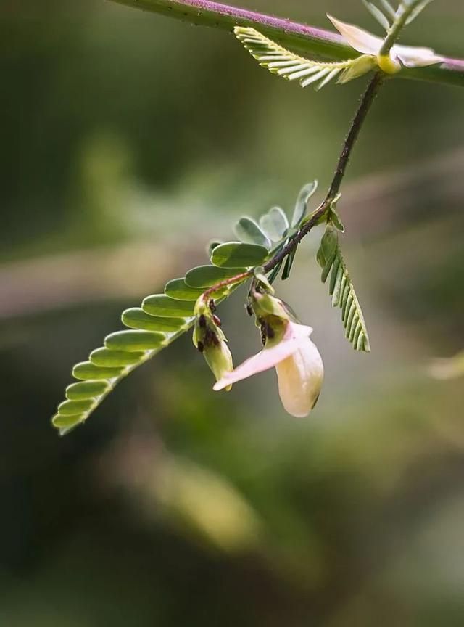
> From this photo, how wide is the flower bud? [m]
Side to side, the width of the flower bud is about 0.004 meters.
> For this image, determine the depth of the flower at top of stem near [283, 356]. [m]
From the viewpoint of this photo, the flower at top of stem near [283, 356] is 0.127 meters away.
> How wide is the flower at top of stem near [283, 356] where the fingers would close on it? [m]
The flower at top of stem near [283, 356] has a width of 0.014 meters.
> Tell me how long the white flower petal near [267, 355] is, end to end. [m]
Tip to tip, the white flower petal near [267, 355] measures about 0.014 meters.
